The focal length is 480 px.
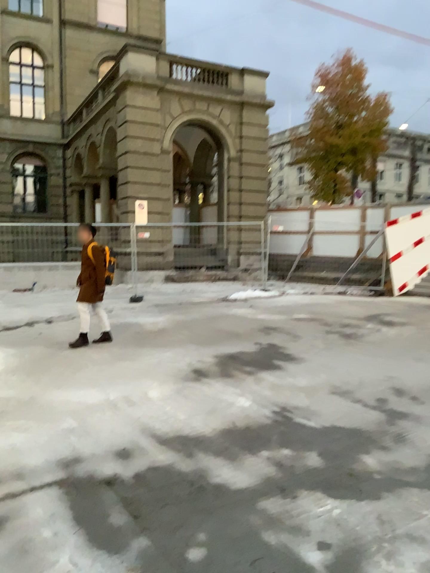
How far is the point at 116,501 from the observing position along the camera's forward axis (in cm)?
271

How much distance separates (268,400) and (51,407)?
77.4 inches

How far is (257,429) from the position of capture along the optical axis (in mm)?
3732

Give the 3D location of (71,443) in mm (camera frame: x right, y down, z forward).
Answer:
(-1050, 1202, 3508)

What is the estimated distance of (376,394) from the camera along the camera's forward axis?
4.45 meters

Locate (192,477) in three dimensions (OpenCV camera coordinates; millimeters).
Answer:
(-134, 1229, 2975)

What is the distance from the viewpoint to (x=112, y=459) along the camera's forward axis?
3248 millimetres

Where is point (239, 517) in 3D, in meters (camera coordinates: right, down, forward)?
(0.14, 1.26, 2.53)

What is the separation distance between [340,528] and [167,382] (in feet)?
9.13

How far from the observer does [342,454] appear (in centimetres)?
327

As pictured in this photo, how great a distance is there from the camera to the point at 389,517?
8.25 feet

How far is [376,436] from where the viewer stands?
11.6 feet

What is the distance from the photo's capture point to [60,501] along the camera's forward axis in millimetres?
2725

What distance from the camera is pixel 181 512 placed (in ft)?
8.46
